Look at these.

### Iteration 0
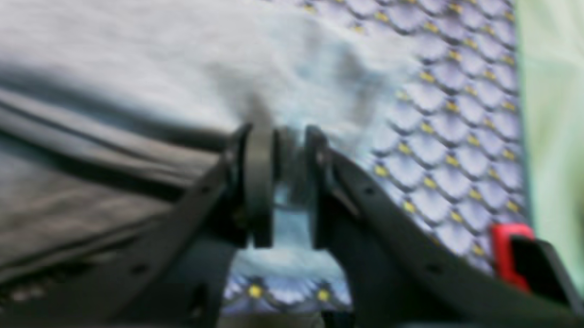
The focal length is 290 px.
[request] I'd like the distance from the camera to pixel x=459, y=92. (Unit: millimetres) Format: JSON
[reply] {"answer_mm": 224}
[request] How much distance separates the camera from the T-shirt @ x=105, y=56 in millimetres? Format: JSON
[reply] {"answer_mm": 129}
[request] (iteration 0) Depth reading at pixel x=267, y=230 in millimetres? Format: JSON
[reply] {"answer_mm": 98}
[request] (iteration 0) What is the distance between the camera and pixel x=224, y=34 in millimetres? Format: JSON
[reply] {"answer_mm": 149}

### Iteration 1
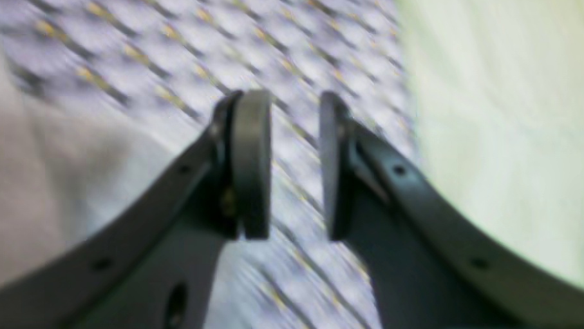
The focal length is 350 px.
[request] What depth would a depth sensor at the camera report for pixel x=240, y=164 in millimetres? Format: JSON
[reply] {"answer_mm": 92}
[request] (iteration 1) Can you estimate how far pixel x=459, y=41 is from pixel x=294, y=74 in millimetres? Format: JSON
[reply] {"answer_mm": 207}
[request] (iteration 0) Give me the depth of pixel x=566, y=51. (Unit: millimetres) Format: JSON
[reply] {"answer_mm": 290}
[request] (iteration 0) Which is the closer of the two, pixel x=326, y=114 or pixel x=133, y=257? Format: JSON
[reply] {"answer": "pixel x=133, y=257"}
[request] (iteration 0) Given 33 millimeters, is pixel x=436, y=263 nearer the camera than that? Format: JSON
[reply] {"answer": false}
